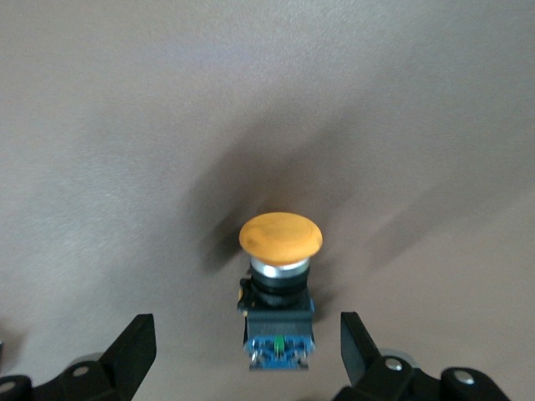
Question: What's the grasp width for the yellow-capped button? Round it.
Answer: 4 centimetres.

